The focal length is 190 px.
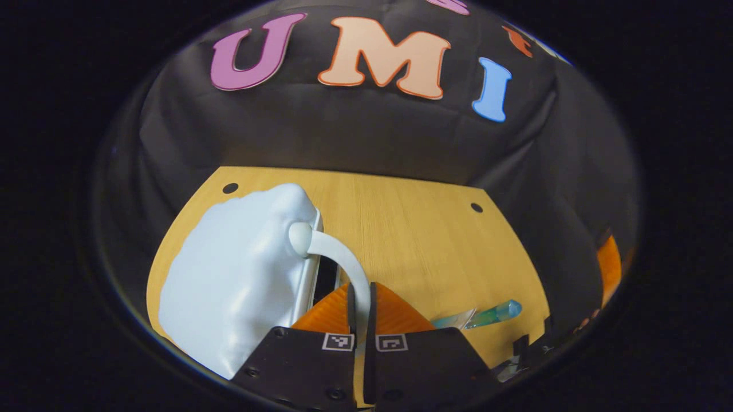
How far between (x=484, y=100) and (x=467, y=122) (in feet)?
0.39

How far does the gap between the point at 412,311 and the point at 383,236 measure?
33.8 centimetres

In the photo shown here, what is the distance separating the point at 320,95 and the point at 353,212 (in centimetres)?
36.9

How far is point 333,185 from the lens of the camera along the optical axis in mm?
546

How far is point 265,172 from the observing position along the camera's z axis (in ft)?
1.78

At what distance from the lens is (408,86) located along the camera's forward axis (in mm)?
376

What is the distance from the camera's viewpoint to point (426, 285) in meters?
0.34

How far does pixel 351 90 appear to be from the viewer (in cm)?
37.8

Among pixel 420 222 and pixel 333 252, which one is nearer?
pixel 333 252

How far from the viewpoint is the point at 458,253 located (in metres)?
0.41

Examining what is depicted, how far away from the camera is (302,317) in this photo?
3.34 inches

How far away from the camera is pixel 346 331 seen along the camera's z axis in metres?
0.07

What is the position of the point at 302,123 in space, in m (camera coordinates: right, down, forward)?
(-0.182, -0.277, 0.445)

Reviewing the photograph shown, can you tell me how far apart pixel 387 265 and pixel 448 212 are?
291mm

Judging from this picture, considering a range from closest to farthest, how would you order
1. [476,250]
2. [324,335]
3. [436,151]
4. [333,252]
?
[324,335] < [333,252] < [476,250] < [436,151]

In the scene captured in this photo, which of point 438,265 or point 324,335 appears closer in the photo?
point 324,335

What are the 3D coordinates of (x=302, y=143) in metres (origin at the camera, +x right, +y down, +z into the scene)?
(-0.194, -0.227, 0.499)

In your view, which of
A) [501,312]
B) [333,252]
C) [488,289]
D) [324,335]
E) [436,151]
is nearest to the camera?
[324,335]

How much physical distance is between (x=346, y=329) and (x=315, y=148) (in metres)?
0.55

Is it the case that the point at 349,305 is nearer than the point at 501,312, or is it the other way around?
the point at 349,305

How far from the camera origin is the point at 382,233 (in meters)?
0.44

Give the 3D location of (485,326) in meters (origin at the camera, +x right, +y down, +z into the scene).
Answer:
(0.262, 0.291, 0.255)

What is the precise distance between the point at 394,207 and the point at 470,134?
39.4 cm
